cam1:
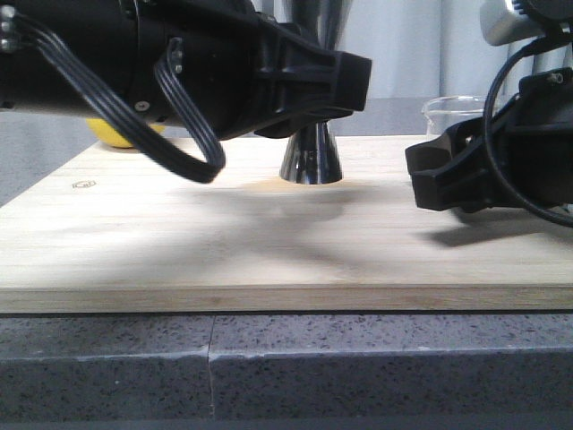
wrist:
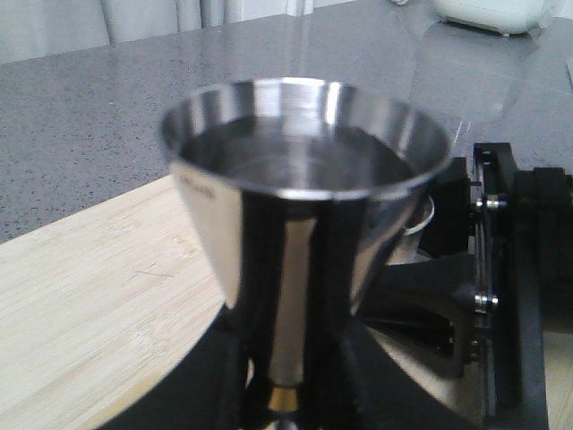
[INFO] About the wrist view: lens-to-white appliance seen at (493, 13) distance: 78.6 centimeters.
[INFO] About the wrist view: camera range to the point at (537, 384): 14.2 centimeters.
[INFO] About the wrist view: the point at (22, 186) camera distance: 31.5 centimeters.
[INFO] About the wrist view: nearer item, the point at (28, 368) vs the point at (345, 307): The point at (345, 307).
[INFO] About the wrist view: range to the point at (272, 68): 56.9 centimeters.
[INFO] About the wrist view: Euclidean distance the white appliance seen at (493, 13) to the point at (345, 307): 86.4 centimeters.
